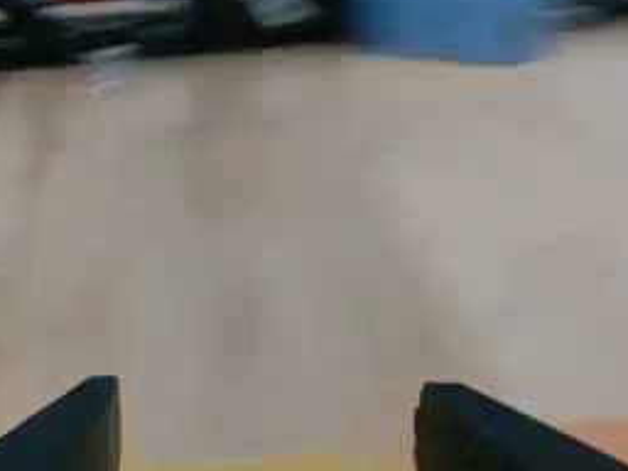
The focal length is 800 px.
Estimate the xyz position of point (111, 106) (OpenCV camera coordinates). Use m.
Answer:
(-0.138, -0.087, 0.527)

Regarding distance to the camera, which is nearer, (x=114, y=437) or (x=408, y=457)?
(x=114, y=437)

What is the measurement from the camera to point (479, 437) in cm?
8.9

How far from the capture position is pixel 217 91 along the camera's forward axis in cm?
55.2

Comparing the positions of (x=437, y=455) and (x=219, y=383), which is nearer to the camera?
(x=437, y=455)

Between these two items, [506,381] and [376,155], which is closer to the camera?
[506,381]

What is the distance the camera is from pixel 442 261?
1.213 ft

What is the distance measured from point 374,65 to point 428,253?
25.5cm

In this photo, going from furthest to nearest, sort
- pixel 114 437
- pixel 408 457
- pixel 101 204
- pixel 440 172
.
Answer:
1. pixel 440 172
2. pixel 101 204
3. pixel 408 457
4. pixel 114 437

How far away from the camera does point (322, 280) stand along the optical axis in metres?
0.354

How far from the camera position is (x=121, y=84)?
1.844 feet

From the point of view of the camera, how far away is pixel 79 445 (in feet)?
0.259

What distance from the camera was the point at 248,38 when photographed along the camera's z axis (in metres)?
0.622

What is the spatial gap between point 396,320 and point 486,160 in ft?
0.521

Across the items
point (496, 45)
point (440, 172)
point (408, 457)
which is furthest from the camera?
point (496, 45)

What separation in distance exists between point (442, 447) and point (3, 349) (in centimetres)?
25.4

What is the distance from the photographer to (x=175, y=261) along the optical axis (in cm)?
36.6

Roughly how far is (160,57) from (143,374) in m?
0.369

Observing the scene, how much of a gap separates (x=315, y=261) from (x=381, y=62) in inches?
10.66

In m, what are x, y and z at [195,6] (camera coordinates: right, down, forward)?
(-0.093, -0.175, 0.610)

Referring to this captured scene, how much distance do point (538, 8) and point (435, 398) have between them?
52.7cm

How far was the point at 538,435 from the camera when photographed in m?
0.088

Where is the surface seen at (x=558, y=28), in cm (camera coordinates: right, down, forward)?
(18.4, -16.0, 65.9)
